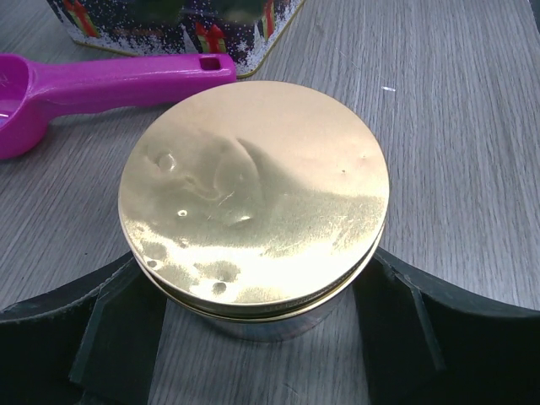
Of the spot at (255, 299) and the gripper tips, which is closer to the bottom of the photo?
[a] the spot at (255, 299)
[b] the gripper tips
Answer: a
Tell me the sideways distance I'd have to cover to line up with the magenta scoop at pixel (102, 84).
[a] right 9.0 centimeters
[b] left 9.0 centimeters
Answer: b
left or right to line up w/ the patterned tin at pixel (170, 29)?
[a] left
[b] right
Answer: a
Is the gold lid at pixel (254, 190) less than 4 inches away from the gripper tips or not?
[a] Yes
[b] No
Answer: a
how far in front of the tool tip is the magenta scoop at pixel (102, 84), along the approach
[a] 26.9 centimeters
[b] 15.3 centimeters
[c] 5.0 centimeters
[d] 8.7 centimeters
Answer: d
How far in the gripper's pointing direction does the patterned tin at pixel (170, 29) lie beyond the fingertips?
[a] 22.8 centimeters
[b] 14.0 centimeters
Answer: b
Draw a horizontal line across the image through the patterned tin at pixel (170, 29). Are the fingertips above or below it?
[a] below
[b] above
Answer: a
